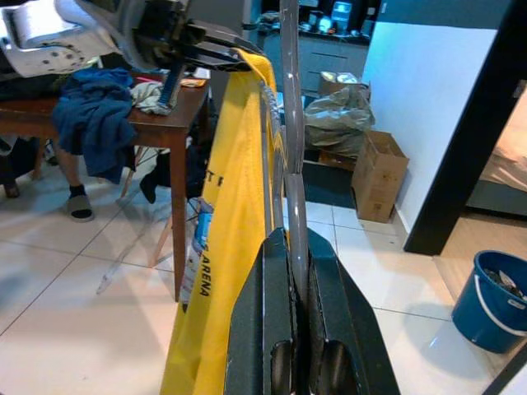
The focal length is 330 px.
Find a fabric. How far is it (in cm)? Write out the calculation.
Pixel: (90, 113)
Edge pixels: (55, 125), (131, 125)
Size in pixels = 131 - 55 = 76 px
Real size ≈ 19.3 cm
Depth = focal length * real size / size in pixels = 330 * 19.3 / 76 = 83.8 cm
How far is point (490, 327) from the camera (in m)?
1.146
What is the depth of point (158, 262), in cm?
135.4
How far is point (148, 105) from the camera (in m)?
0.965
